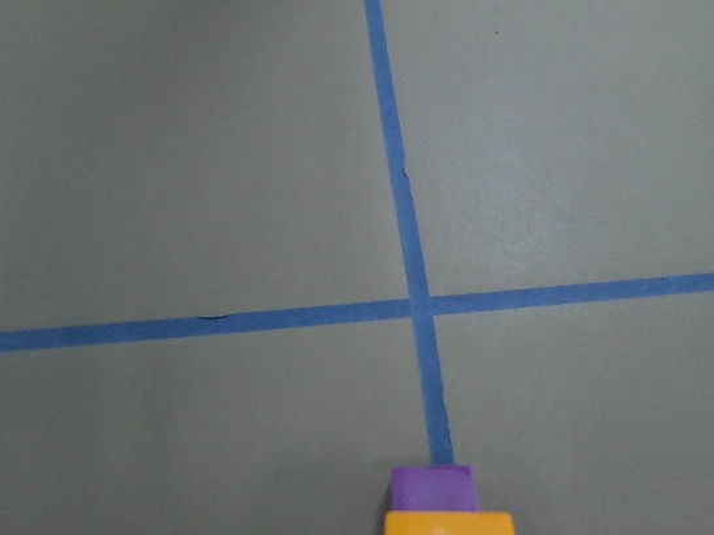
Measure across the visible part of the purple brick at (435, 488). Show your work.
True size ≈ 3.2 cm
Opposite edges: (391, 488), (476, 488)
Size in the image = 476 − 391 = 85 px
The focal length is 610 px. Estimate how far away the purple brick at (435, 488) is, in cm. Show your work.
Depth = focal length × true size / size in the image = 610 × 3.2 / 85 = 23.0 cm
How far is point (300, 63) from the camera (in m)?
0.360
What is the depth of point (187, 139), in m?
0.331
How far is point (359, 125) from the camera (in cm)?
33.9
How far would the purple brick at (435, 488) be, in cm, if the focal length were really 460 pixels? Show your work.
Depth = focal length × true size / size in the image = 460 × 3.2 / 85 = 17.3 cm
